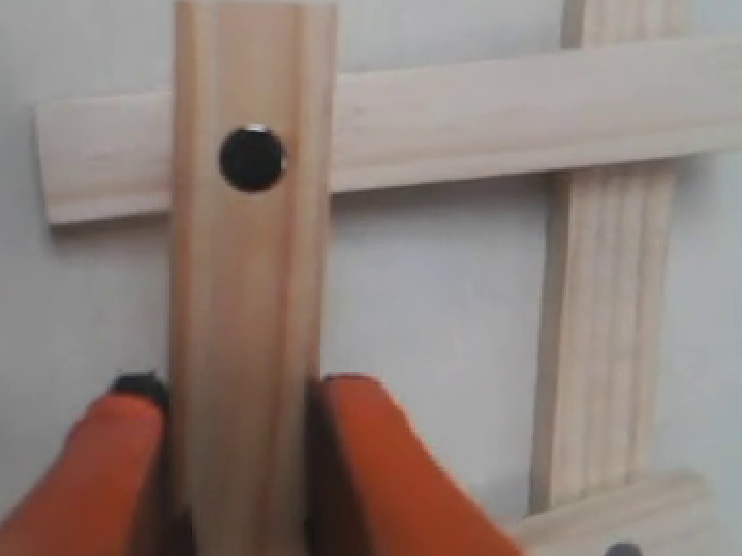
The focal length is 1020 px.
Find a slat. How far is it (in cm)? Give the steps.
Location: (251, 58)
Edges: (172, 359), (316, 363)
Apparent span = sqrt((316 - 172)^2 + (363 - 359)^2) = 144 px
True span: about 1.6 cm
Depth = focal length * true span / apparent span = 1020 * 1.6 / 144 = 11.3 cm
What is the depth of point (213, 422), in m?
0.102
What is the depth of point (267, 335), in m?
0.109
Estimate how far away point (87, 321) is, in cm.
14.8
